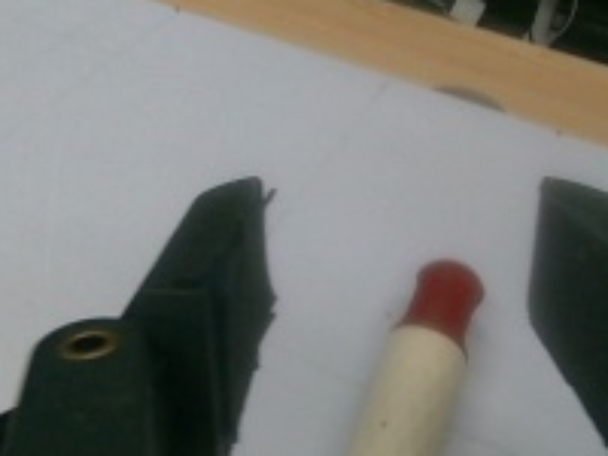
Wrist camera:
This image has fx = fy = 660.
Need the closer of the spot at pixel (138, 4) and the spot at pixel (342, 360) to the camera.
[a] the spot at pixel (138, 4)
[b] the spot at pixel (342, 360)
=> [b] the spot at pixel (342, 360)
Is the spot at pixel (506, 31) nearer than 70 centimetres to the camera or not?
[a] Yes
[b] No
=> [b] No
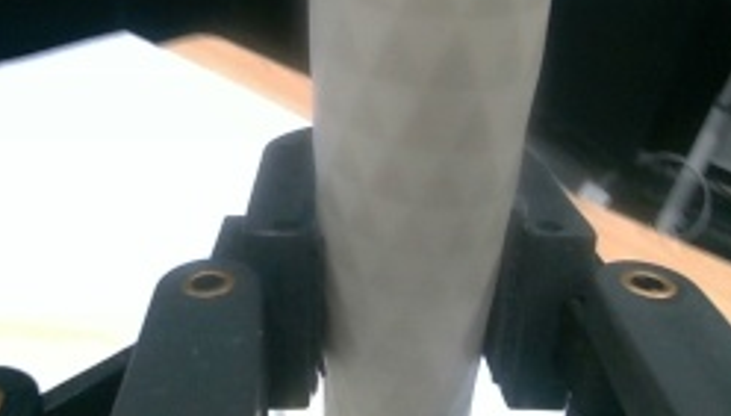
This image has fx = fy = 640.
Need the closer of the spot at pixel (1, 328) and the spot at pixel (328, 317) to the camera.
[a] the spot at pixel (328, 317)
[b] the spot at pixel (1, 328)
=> [a] the spot at pixel (328, 317)
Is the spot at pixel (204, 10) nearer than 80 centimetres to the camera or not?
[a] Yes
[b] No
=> [b] No
